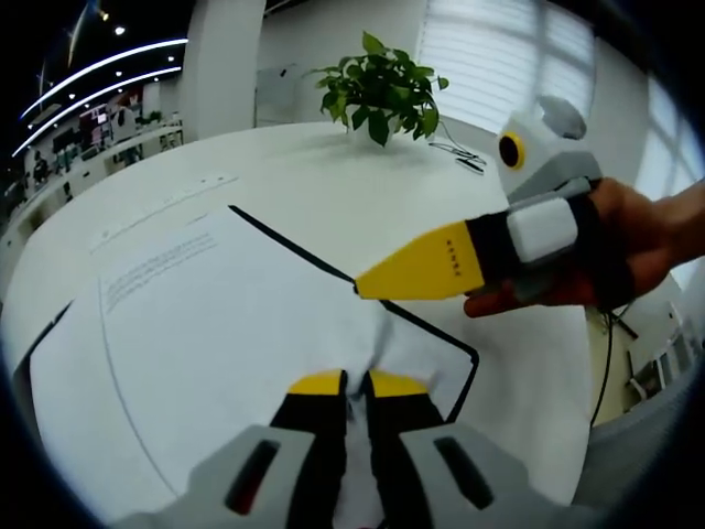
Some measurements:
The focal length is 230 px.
The page located at <220, 320> lies at roughly 13.5 cm from the camera.
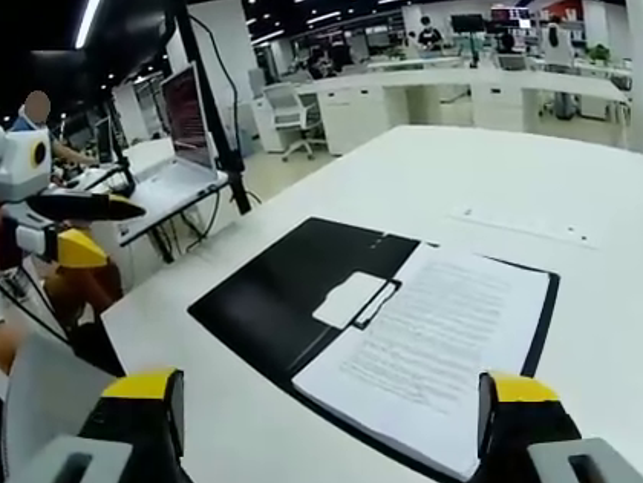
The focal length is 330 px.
The spot at pixel <175, 276> lies at roughly 61.0 cm from the camera.
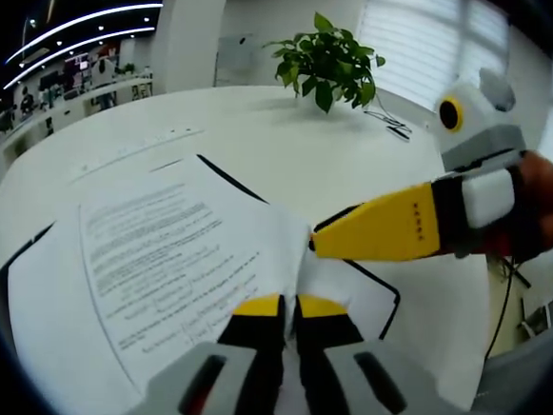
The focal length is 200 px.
The top page located at <164, 261> lies at roughly 13.8 cm from the camera.
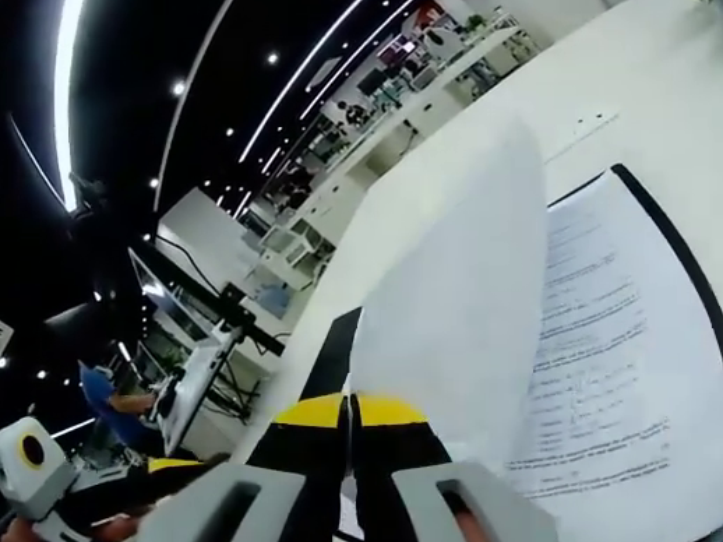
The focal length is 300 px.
The spot at pixel <507, 345> lies at roughly 20.1 cm from the camera.
